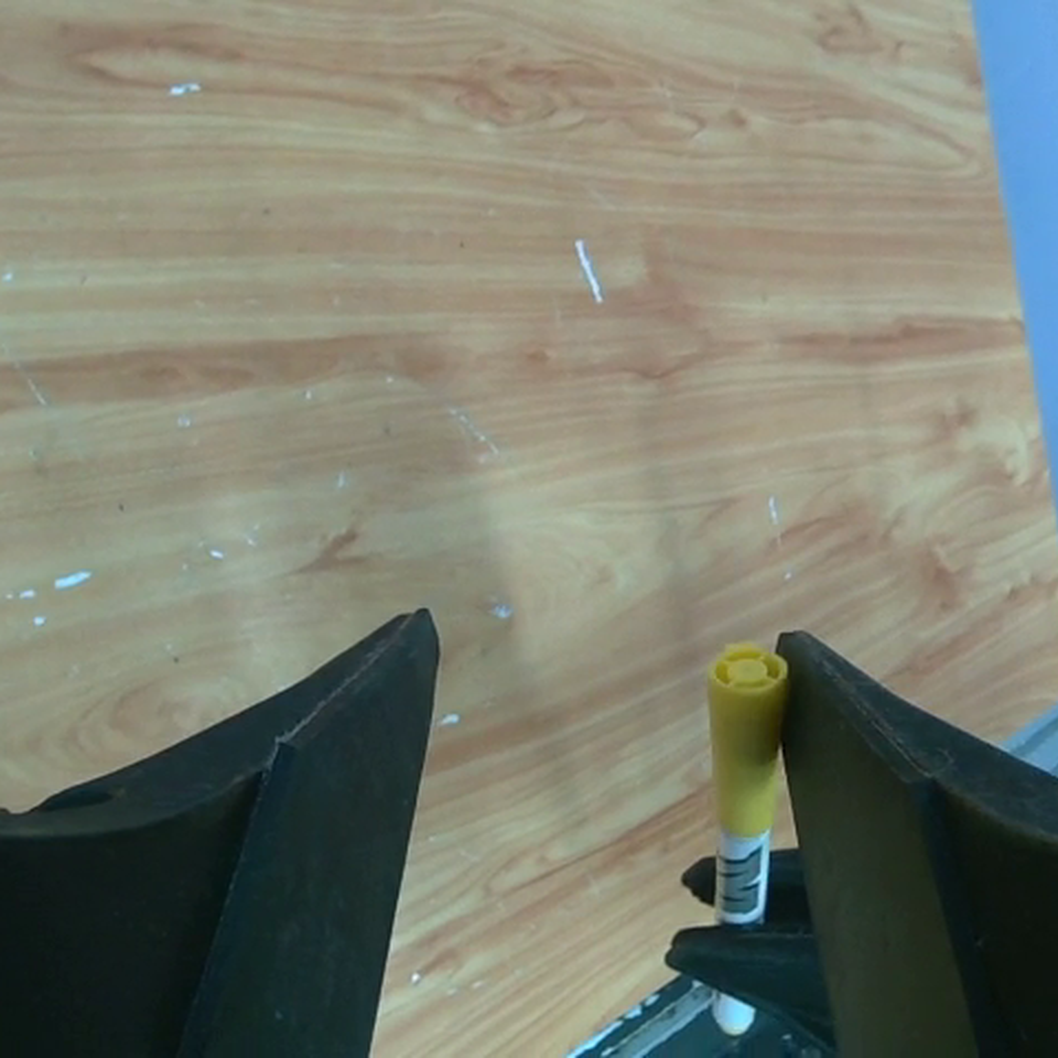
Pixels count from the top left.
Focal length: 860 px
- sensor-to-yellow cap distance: 132 mm
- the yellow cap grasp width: 10 mm
